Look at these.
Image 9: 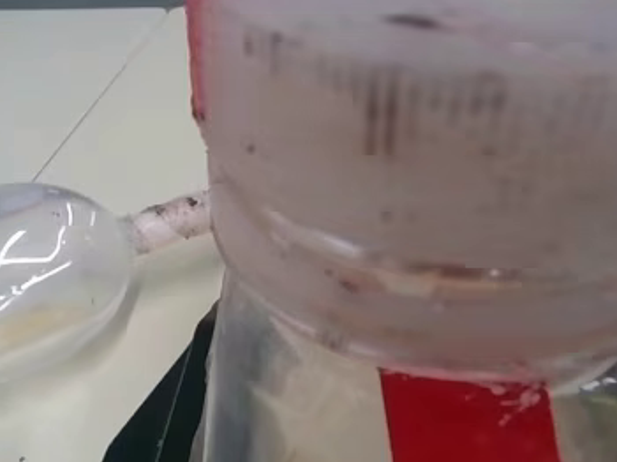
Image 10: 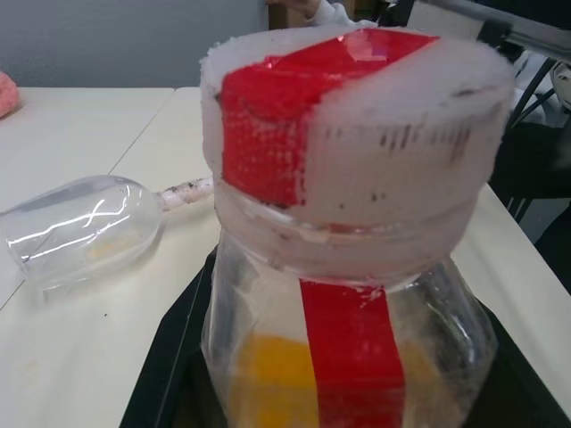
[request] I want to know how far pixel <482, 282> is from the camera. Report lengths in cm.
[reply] 27.6cm
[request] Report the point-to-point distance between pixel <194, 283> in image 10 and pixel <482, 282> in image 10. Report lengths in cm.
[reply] 27.0cm
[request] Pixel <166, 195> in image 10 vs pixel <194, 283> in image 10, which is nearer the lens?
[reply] Pixel <194, 283> in image 10
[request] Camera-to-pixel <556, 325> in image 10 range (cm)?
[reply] 24.5cm
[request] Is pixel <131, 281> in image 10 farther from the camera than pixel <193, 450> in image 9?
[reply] Yep
